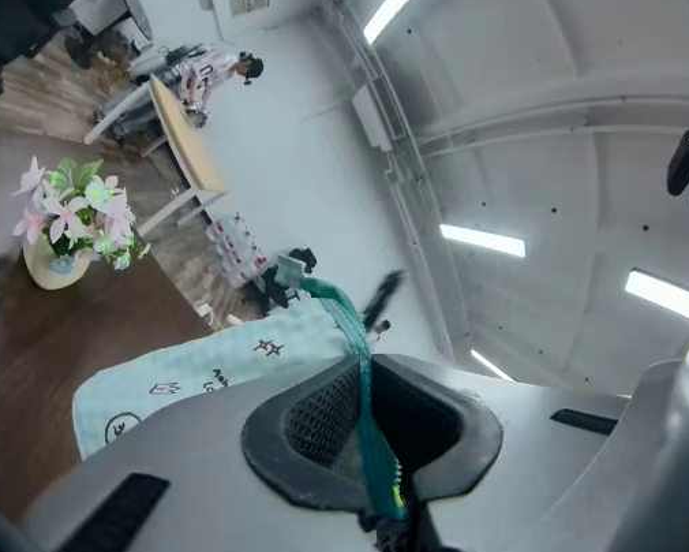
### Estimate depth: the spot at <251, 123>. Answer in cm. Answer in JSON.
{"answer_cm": 250.8}

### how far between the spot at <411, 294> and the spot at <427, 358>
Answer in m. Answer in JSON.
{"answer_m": 2.293}

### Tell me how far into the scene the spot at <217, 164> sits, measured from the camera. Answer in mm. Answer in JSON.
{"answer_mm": 2583}

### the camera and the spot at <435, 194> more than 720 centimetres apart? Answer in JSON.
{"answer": false}

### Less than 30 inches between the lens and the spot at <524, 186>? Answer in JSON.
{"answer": false}

